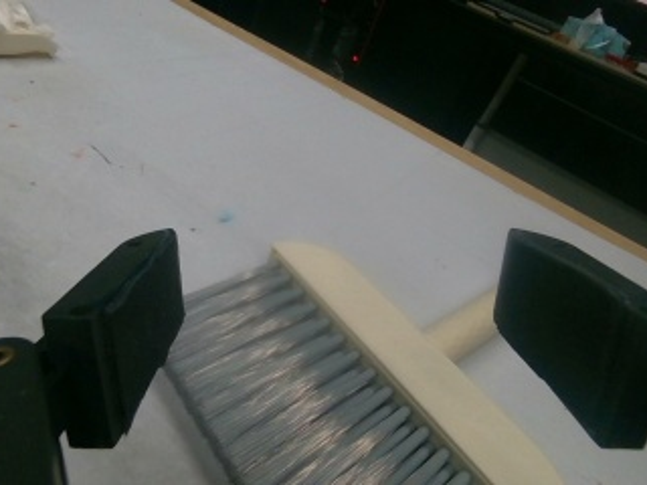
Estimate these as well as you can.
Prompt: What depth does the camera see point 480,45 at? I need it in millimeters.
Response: 1580 millimeters

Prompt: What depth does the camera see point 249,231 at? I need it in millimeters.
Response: 247 millimeters

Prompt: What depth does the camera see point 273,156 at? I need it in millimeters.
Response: 323 millimeters

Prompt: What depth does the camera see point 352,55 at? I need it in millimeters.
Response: 1962 millimeters

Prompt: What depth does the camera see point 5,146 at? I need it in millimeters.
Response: 232 millimeters

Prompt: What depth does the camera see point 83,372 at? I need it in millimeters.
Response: 63 millimeters

